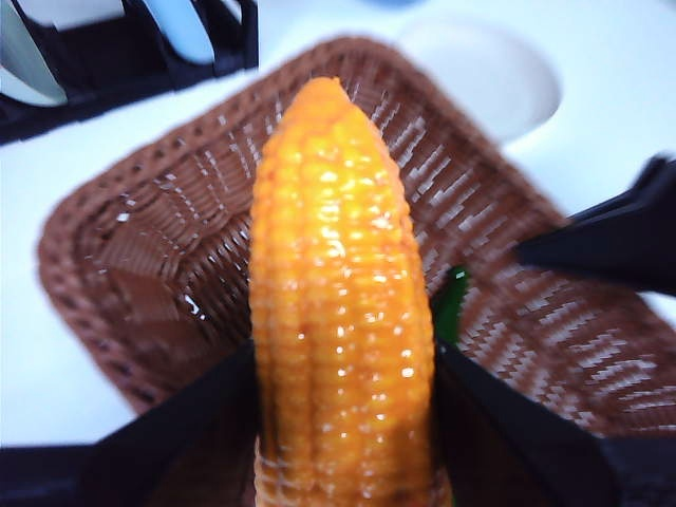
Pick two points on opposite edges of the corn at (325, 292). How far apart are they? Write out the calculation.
Physical span ≈ 4.2 cm
Endpoints: (250, 295), (423, 290)
Span in the image = √((423 − 250)² + (295 − 290)²) = 173 px
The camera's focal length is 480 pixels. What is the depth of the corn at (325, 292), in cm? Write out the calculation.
Depth = focal length × physical span ÷ span in the image = 480 × 4.2 ÷ 173 = 11.7 cm
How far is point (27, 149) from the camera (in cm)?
44.0
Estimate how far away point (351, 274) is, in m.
0.109
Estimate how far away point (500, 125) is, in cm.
53.7
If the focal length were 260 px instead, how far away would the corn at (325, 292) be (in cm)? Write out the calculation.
Depth = focal length × physical span ÷ span in the image = 260 × 4.2 ÷ 173 = 6.3 cm
